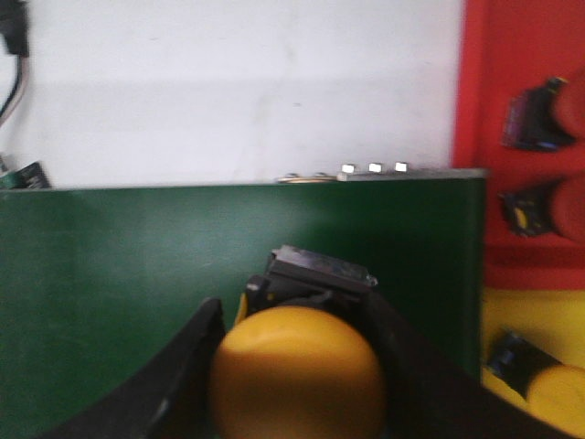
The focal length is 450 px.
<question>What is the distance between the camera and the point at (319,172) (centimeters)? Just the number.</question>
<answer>30.5</answer>
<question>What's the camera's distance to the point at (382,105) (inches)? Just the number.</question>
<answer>11.8</answer>
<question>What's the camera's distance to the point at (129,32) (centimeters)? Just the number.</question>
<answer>30.9</answer>
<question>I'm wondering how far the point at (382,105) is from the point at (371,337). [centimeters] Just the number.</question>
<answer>22.8</answer>
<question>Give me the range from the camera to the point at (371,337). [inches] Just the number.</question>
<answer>3.9</answer>
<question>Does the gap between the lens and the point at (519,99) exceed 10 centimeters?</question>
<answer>yes</answer>
